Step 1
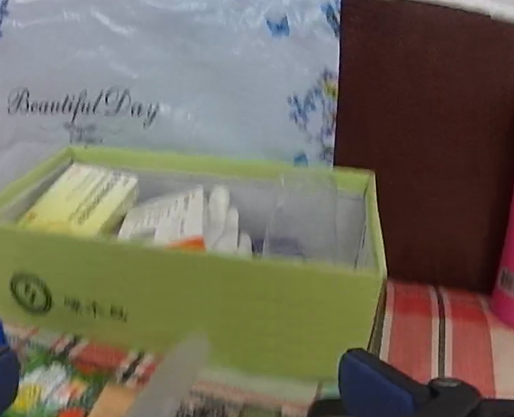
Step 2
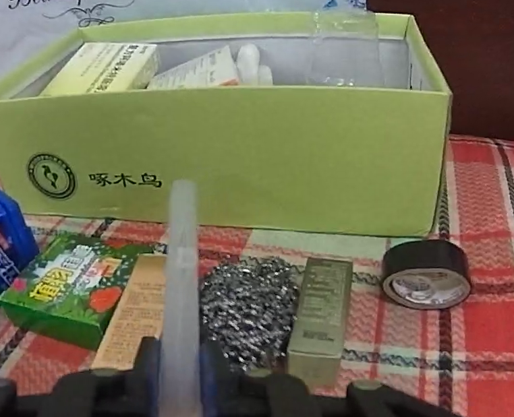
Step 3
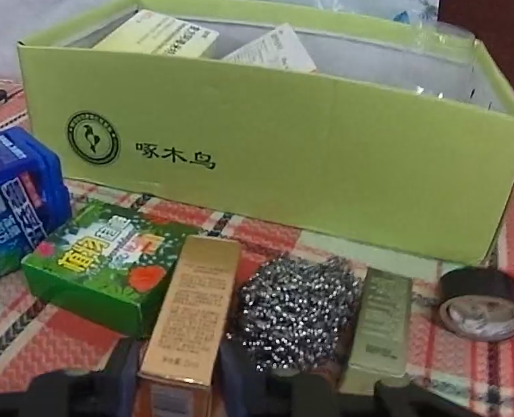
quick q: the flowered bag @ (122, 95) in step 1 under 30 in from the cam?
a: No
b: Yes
b
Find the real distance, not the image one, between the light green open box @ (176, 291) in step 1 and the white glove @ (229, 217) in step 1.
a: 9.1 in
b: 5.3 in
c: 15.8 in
b
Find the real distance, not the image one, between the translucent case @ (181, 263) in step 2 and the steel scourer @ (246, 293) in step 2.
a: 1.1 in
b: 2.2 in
b
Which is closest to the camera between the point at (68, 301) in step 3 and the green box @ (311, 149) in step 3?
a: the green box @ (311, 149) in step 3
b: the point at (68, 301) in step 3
b
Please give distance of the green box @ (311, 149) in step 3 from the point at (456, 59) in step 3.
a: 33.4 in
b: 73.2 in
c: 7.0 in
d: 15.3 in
c
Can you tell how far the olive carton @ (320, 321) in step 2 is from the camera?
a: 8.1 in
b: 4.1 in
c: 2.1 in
a
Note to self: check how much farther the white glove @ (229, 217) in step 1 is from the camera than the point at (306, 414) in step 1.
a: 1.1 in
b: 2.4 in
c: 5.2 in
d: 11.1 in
c
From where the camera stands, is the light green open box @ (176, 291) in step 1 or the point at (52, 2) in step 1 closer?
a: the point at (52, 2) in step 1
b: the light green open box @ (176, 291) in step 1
b
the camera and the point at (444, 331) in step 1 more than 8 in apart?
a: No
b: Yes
b
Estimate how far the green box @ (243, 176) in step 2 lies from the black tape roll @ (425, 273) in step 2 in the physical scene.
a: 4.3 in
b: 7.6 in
a
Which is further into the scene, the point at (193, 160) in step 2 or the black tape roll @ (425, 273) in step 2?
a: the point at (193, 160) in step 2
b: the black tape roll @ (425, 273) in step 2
a
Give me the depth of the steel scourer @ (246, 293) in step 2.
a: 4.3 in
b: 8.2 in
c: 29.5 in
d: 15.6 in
b
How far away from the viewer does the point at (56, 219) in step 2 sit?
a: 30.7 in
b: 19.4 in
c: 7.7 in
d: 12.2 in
d
